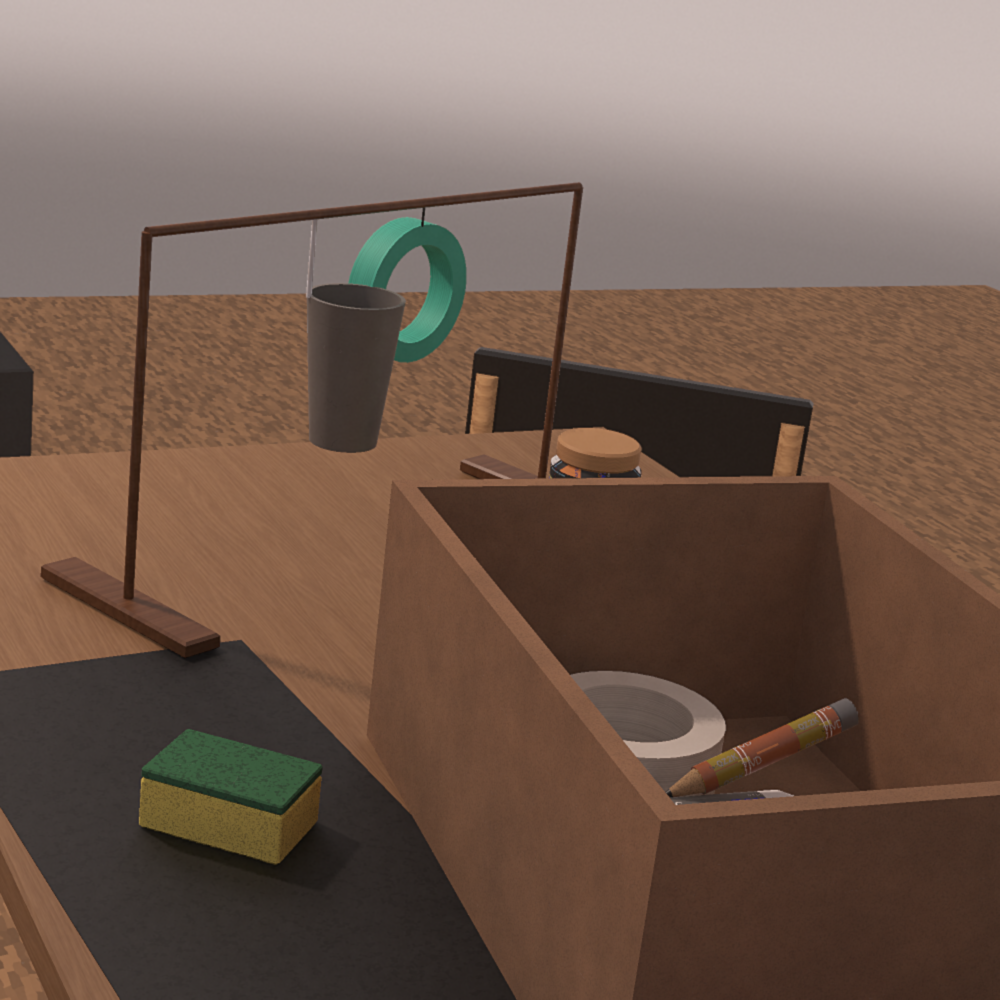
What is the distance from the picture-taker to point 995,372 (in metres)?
5.944

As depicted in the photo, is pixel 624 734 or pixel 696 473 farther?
pixel 696 473

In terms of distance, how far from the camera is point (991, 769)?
1067mm

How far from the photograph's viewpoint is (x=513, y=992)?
3.145ft

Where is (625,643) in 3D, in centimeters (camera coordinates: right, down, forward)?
(8.0, 9.1, 122.4)

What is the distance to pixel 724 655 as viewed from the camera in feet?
4.111

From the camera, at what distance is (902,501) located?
467.8 centimetres

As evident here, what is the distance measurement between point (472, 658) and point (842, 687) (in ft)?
1.026

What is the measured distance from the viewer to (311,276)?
1357 mm

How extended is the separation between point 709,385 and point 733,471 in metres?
0.111

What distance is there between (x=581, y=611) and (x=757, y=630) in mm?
128

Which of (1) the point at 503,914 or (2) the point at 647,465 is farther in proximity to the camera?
(2) the point at 647,465

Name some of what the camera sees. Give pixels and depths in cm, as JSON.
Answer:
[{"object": "sponge", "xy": [230, 796], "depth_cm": 104.0}]

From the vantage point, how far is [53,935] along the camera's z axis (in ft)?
3.156

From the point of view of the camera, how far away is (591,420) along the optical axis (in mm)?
2380

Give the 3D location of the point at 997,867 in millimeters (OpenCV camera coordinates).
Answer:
(223, 165, 864)

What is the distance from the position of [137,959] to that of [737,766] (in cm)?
34.2
